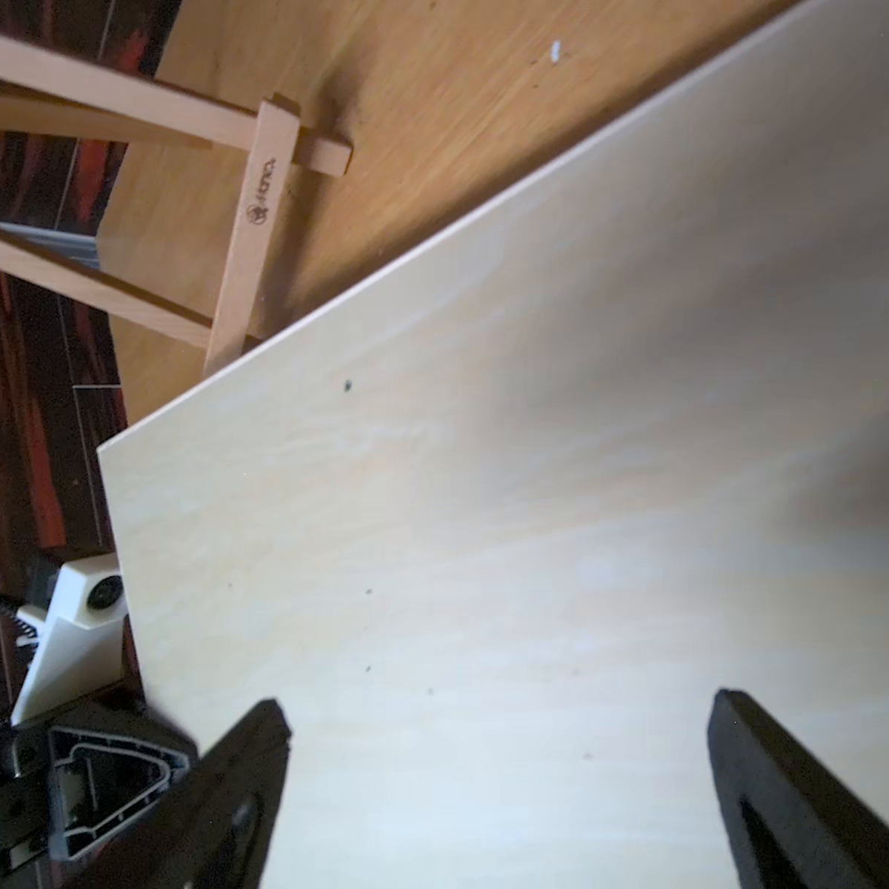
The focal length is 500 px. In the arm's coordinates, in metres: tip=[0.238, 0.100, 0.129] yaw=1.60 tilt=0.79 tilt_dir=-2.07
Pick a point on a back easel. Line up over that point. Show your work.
Back easel: pixel (118, 103)
Going straight down, the gripper lands at: (652, 601)
Error right in the image ~ -0.271 m
Error up in the image ~ 0.198 m
Image right, in the arm's axes = (cos(yaw), sin(yaw)) = (cos(1.60), sin(1.60)) = (-0.029, 1.000)
Image up, in the arm's axes = (-sin(yaw), cos(yaw)) = (-1.000, -0.029)
Move = error right * image right + error up * image up = -0.271 * (-0.029, 1.000) + 0.198 * (-1.000, -0.029) = (-0.190, -0.277) m
Target = tip + move = (0.238, 0.100) + (-0.190, -0.277) = (0.048, -0.177) m
Distance to move = sqrt((-0.190)**2 + (-0.277)**2) = 0.336 m
Lined up before the move (within 0.02 m)? 0.336 >= 0.02, so no
